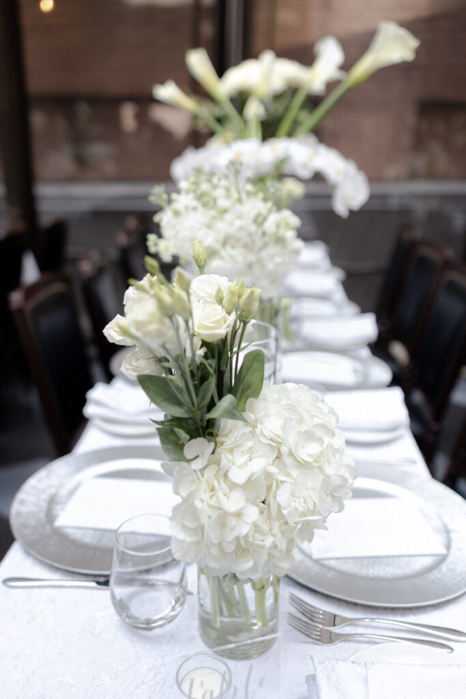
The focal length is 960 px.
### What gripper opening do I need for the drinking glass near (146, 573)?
77 mm

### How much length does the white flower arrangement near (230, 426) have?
299 mm

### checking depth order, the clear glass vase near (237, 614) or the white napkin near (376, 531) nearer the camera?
the clear glass vase

